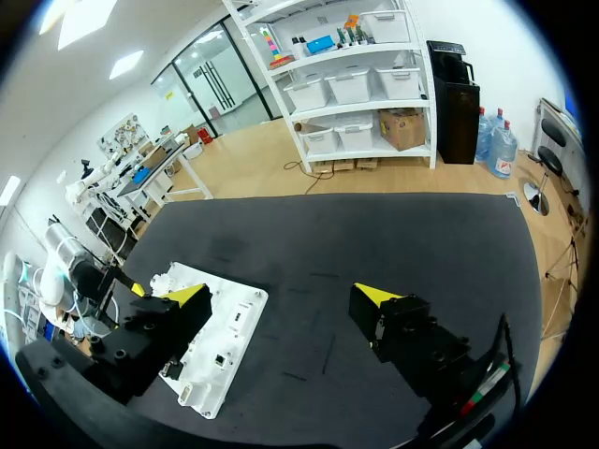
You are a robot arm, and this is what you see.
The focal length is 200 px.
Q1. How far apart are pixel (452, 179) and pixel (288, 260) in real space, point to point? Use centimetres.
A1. 141.3 cm

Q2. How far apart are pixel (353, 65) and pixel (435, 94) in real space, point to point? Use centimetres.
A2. 66.8 cm

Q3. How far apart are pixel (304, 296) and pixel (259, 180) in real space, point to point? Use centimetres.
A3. 179.2 cm

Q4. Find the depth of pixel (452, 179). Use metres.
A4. 1.039 m

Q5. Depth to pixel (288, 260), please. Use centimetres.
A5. 33.7 cm

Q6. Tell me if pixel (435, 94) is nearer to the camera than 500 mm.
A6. No

